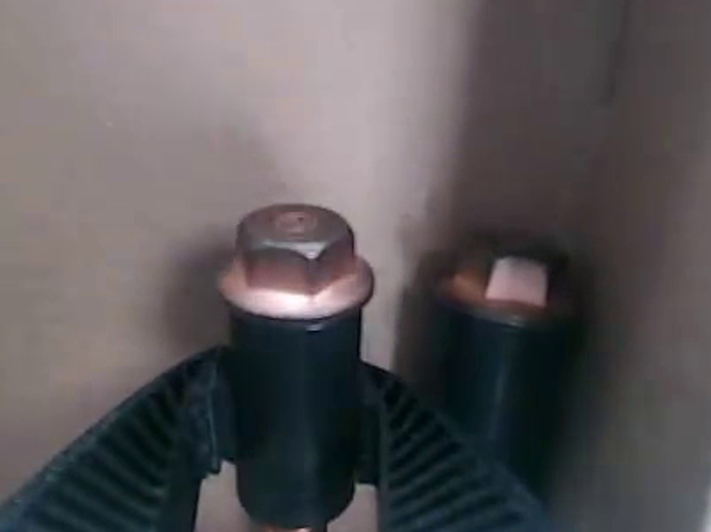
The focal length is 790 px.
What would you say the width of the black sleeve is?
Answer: approx. 0.8 inches
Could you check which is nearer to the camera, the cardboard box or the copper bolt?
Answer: the copper bolt
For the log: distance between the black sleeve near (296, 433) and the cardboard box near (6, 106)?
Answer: approx. 2.8 inches
